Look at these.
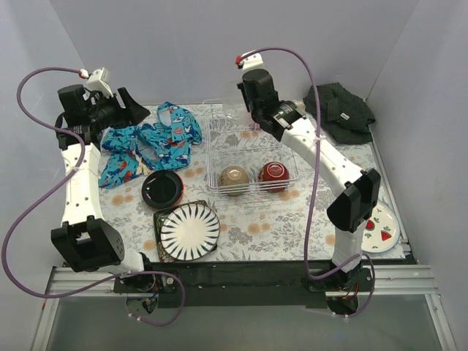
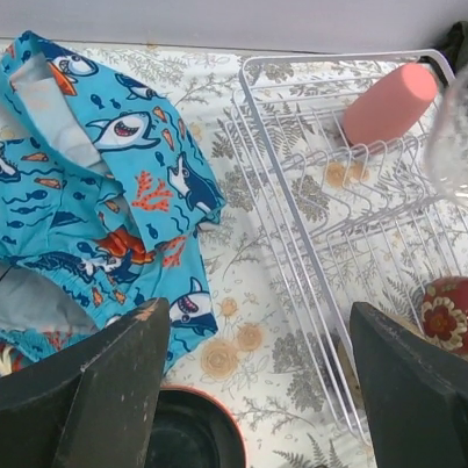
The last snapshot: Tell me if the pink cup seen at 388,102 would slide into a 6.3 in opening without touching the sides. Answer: yes
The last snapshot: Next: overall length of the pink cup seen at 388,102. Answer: approximately 5.0 in
